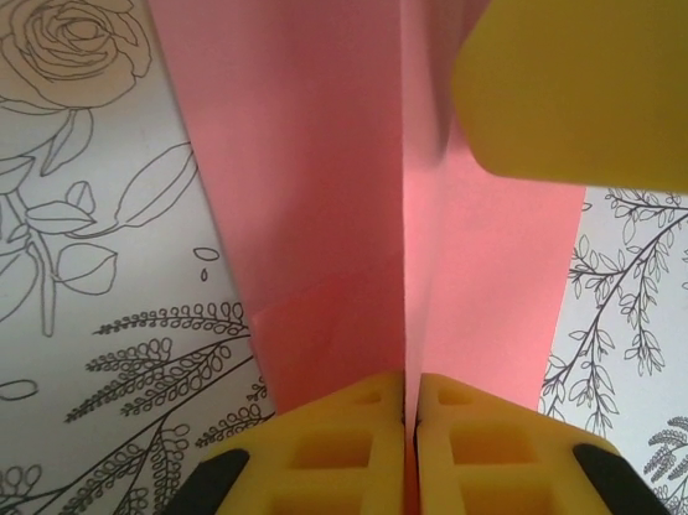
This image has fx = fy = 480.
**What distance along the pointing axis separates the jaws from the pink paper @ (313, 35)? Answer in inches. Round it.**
about 2 inches

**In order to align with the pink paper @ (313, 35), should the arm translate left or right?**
left

